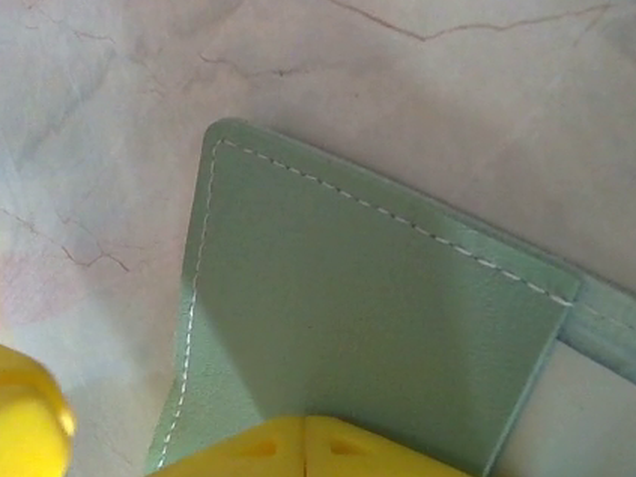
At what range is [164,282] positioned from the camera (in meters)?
0.124

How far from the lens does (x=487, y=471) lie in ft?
0.253

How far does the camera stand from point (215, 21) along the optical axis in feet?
0.321

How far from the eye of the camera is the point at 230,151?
0.095 metres

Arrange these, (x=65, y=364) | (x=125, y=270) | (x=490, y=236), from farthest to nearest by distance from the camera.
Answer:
(x=65, y=364), (x=125, y=270), (x=490, y=236)

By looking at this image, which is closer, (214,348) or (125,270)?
(214,348)

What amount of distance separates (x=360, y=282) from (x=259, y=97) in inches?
1.36

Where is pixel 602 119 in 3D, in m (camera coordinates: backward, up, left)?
(-0.062, 0.012, -0.029)

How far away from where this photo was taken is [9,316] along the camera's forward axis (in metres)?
0.193

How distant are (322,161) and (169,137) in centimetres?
4.2

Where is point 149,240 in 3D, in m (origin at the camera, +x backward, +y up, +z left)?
(-0.125, 0.000, 0.036)

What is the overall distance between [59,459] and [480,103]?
81mm

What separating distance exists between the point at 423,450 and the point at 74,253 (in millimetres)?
106

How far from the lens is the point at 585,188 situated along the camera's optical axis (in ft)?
0.210

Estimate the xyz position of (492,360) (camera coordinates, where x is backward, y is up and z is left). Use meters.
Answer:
(-0.073, -0.015, -0.021)

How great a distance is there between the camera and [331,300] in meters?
0.087

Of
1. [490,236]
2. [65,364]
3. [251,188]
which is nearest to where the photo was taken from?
[490,236]

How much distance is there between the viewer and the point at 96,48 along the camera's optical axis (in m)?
0.125

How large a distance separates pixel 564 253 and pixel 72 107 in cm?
11.5

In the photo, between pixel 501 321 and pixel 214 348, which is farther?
pixel 214 348

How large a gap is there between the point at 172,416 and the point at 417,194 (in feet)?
0.243

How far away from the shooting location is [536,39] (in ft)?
0.211

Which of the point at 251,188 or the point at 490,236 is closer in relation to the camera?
the point at 490,236
